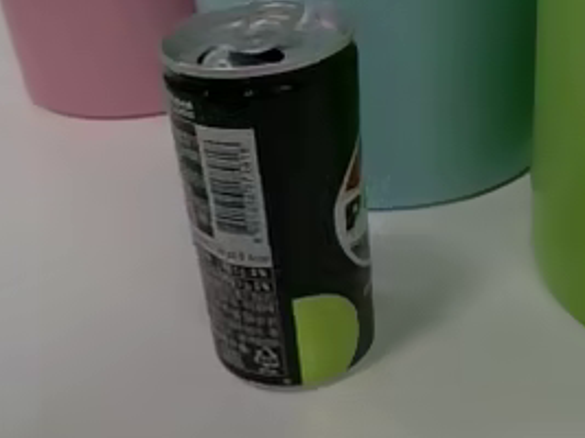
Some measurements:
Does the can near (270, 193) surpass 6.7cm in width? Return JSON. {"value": false}
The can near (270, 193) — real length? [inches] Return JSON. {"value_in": 4.4}
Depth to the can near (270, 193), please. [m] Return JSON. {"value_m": 0.219}
